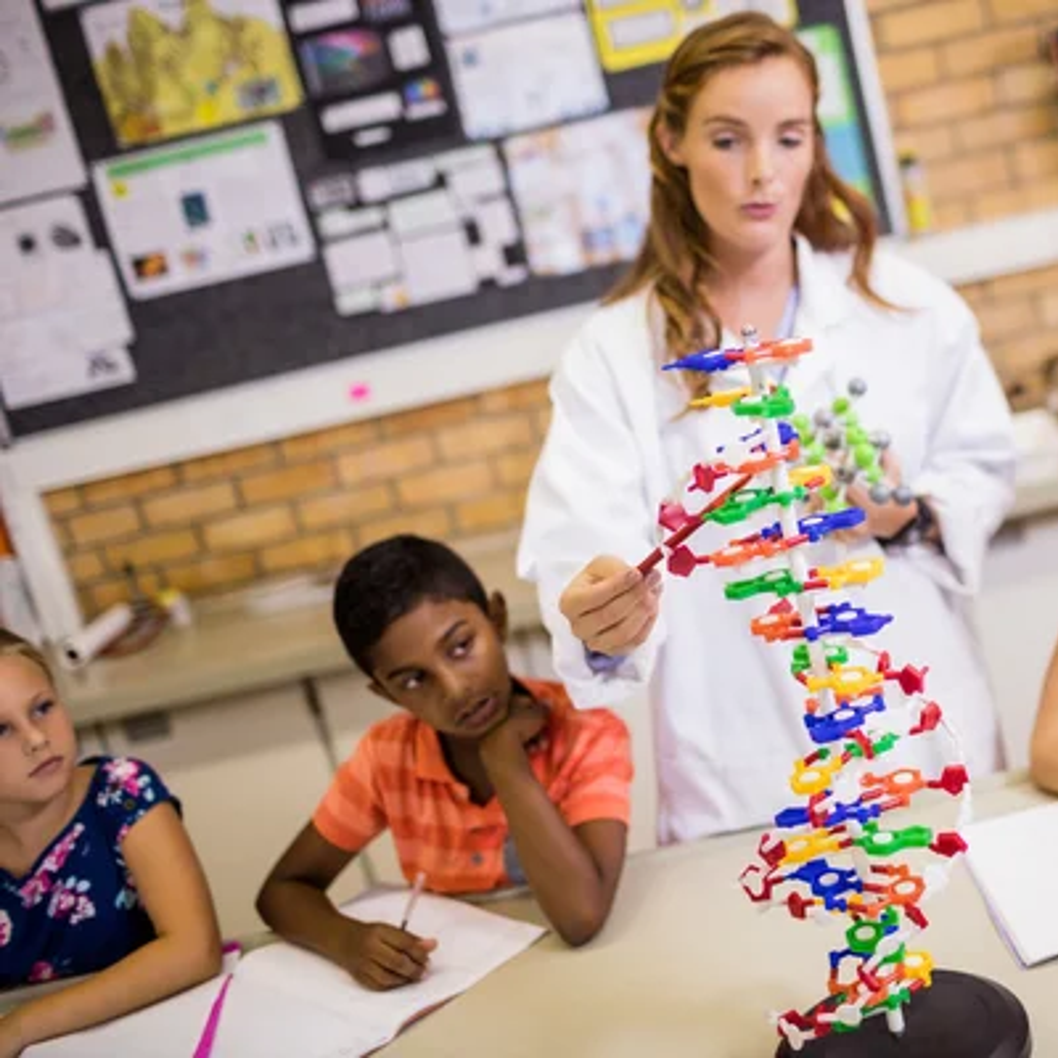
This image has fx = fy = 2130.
Of the two, the teacher and the colorful molecular model seen at x=837, y=683, the farther is the teacher.
The breadth of the teacher is about 0.48 m.
The object referred to as the colorful molecular model seen at x=837, y=683 is roughly 0.53 m long.
